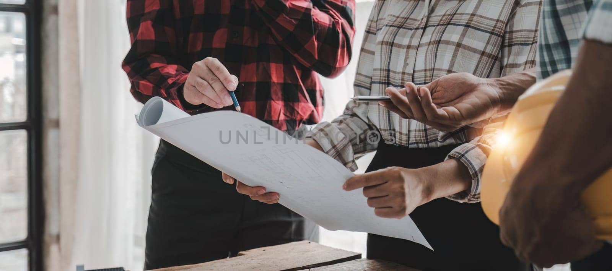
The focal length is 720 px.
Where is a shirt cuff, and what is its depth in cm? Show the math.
Position in the image: (474, 169)
Opposite edges: (469, 202), (470, 143)
Apparent size = sqrt((470 - 469)^2 + (202 - 143)^2) = 59 px
Physical size ≈ 9.5 cm
Distance = focal length * physical size / apparent size = 720 * 9.5 / 59 = 115.9 cm
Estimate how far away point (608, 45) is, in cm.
69.2
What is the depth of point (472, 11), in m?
1.292
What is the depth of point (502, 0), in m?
1.257
